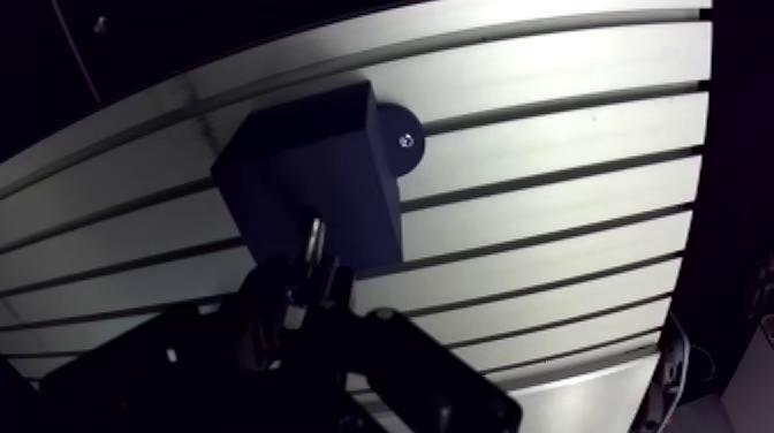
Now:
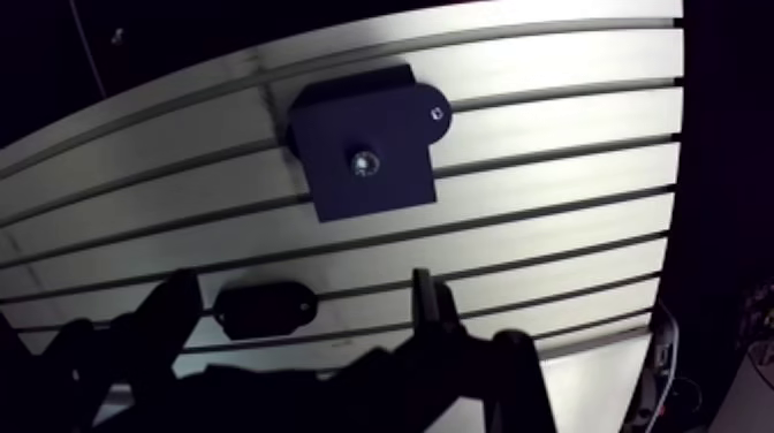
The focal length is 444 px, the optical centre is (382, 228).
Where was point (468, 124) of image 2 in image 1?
[447, 148]
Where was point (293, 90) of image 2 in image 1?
[234, 120]
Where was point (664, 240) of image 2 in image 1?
[678, 260]
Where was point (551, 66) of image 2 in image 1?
[548, 73]
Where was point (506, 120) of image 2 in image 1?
[493, 141]
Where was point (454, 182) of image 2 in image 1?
[433, 213]
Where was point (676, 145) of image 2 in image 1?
[698, 159]
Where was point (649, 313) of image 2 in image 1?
[658, 332]
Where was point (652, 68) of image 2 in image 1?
[672, 71]
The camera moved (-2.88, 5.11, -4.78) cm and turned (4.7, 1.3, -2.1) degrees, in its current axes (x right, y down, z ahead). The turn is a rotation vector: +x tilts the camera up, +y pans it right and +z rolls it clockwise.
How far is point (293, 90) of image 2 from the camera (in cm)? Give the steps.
Match in image 1: (234, 120)
Lens distortion: too large to triangulate
Estimated depth ~ 29.9 cm
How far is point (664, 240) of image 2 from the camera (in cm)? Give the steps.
Match in image 1: (678, 260)
Lens distortion: too large to triangulate
Estimated depth ~ 36.8 cm
